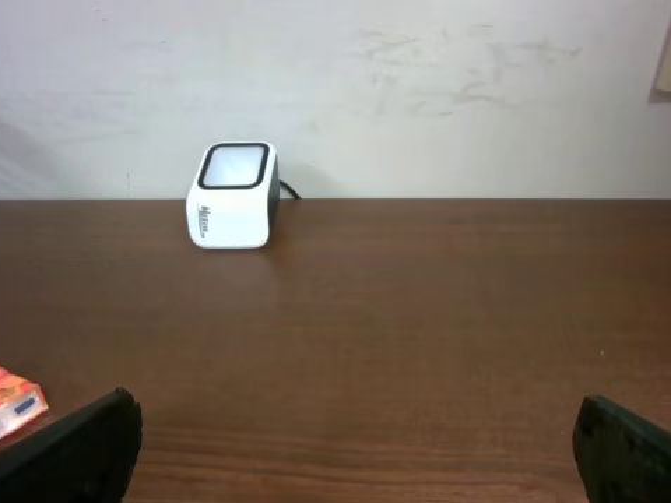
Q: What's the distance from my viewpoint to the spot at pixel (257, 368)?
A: around 34.8 centimeters
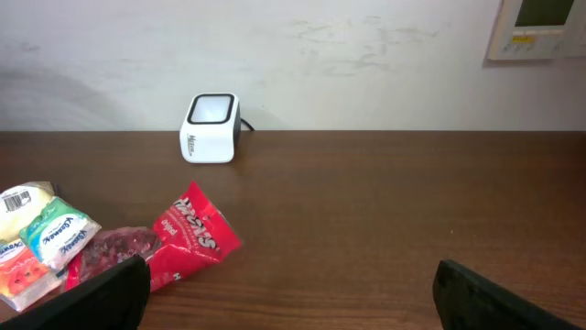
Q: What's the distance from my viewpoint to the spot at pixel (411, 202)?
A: around 40.3 centimeters
